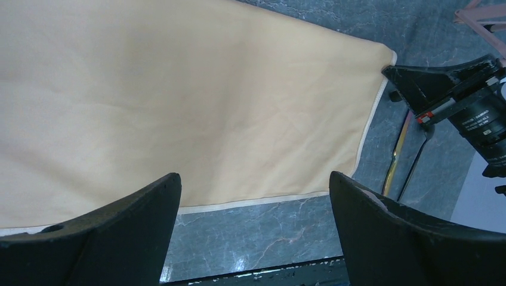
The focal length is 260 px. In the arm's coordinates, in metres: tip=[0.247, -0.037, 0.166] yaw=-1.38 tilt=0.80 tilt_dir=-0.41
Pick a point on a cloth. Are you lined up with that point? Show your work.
Cloth: pixel (211, 90)
Going straight down, the gripper lands at: (182, 130)
Offset right in the image ≈ 0.036 m
Offset up in the image ≈ 0.042 m
Image right, in the arm's axes = (cos(yaw), sin(yaw)) = (cos(-1.38), sin(-1.38)) = (0.190, -0.982)
Image up, in the arm's axes = (-sin(yaw), cos(yaw)) = (0.982, 0.190)
Move = offset right × image right + offset up × image up = 0.036 × (0.190, -0.982) + 0.042 × (0.982, 0.190) = (0.048, -0.027) m
New position = tip + move = (0.247, -0.037) + (0.048, -0.027) = (0.295, -0.064) m
Length of the move = √(0.048² + (-0.027)²) = 0.055 m
Lined up (within 0.02 m)? 0.055 ≥ 0.02, so no
